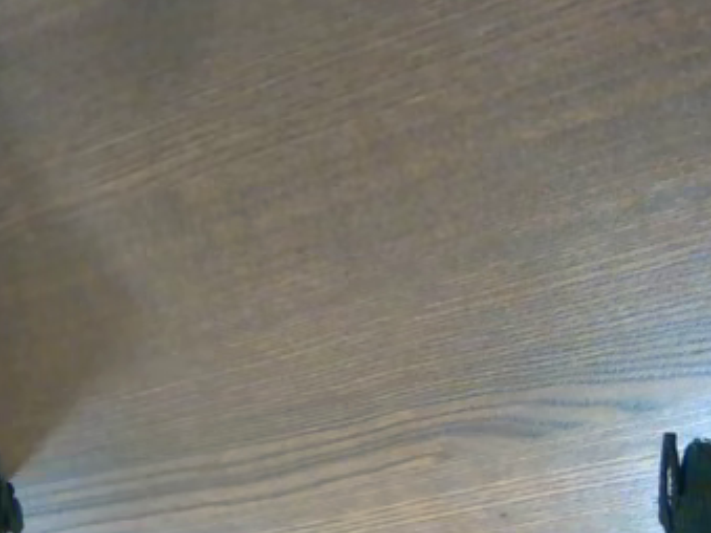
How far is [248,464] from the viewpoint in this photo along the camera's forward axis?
0.36 m

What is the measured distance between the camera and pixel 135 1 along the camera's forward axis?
347mm

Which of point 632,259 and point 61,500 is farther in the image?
point 61,500

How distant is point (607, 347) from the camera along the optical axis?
319 millimetres

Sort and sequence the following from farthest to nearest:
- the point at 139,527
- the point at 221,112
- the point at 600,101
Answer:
the point at 139,527, the point at 221,112, the point at 600,101

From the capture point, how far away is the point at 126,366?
367 millimetres

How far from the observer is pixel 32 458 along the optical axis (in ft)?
1.26

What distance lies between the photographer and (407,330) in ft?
1.10

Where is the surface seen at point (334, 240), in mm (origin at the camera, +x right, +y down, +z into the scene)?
(-11, -13, 339)

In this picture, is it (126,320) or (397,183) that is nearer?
(397,183)

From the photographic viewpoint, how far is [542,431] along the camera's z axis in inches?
12.91

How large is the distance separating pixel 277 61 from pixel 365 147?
6.3 centimetres

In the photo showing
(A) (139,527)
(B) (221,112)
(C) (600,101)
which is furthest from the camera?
(A) (139,527)

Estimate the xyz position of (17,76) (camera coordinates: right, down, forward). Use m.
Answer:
(-0.186, -0.105, 0.364)

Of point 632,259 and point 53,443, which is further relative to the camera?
point 53,443

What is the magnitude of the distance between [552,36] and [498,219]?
88 mm

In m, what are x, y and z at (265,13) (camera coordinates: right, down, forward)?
(-0.045, -0.127, 0.335)

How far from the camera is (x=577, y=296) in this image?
0.32 metres

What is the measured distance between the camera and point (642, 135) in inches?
12.08

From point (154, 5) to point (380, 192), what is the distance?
0.508ft

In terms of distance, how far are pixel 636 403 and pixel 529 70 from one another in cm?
16.2

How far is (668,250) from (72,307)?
0.996 ft

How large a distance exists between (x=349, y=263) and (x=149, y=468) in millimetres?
157
